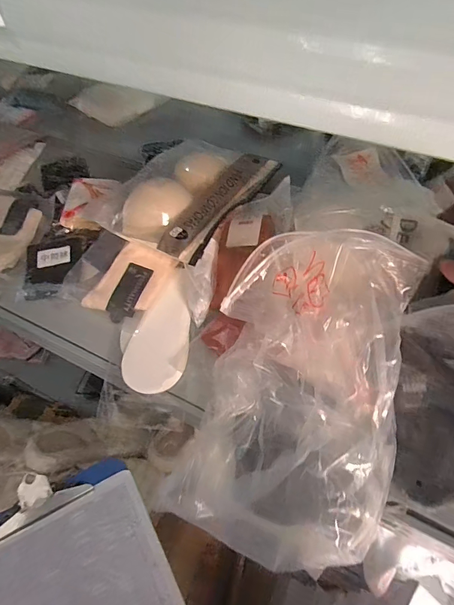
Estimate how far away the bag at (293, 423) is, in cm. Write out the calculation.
Edges: (371, 232), (260, 565)
True size ≈ 37.3 cm
Size in pixels = sqrt((371 - 260)^2 + (565 - 232)^2) = 351 px
Focal length ≈ 370 px
Distance from the camera = focal length * true size / size in pixels = 370 * 37.3 / 351 = 39.3 cm
